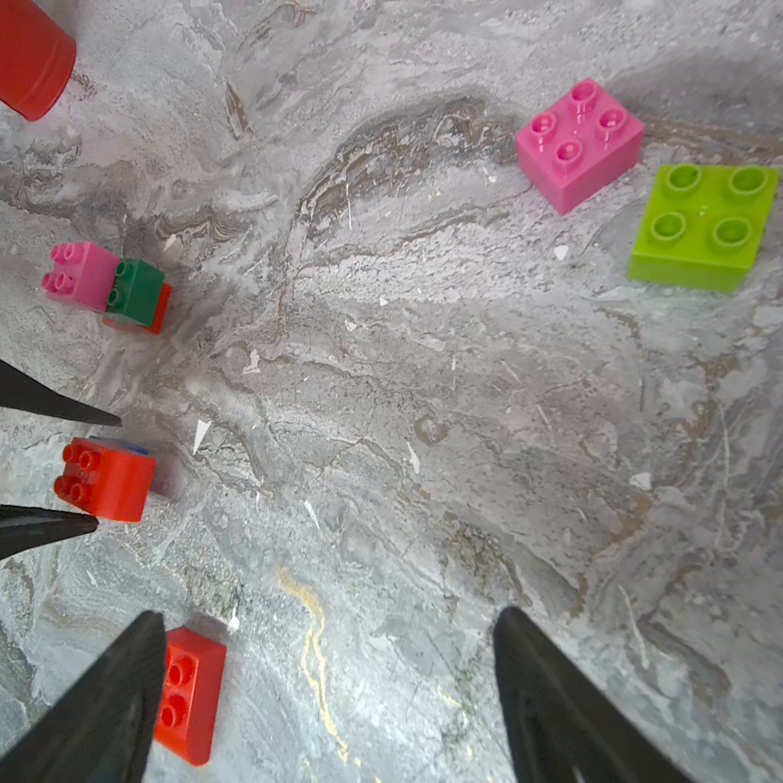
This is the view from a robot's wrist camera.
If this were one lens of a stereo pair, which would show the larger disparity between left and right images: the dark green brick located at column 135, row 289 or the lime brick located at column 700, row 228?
the lime brick
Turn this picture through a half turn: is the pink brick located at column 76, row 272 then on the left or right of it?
right
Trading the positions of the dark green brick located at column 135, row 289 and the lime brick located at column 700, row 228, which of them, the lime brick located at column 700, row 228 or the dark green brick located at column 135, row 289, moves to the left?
the lime brick
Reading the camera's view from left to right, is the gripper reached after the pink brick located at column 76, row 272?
yes
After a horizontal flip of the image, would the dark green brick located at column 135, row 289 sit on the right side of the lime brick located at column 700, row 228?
yes
